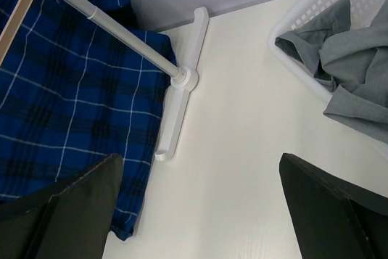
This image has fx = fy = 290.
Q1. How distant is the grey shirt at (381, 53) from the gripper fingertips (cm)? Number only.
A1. 31.9

